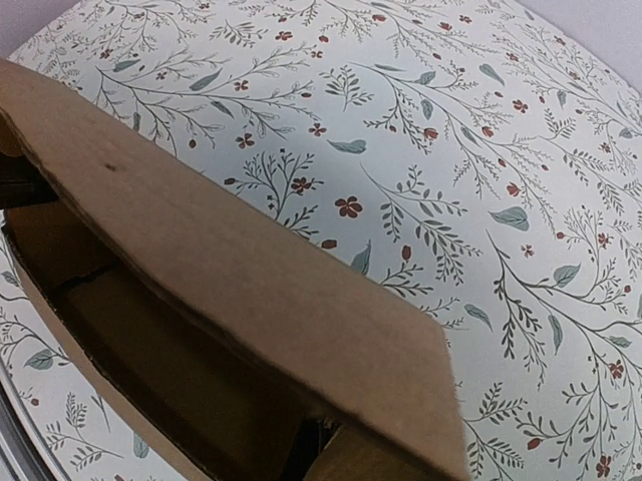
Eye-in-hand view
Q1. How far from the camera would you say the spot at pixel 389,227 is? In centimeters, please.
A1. That's 21.9 cm.

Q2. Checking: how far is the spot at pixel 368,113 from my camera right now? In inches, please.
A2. Estimated at 10.0 in.

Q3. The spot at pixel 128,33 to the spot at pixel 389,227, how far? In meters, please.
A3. Estimated: 0.369 m.

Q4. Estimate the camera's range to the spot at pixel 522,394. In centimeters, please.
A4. Depth: 17.9 cm.

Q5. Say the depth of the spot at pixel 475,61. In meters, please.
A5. Looks like 0.287 m.

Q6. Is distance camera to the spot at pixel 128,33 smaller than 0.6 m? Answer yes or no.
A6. yes

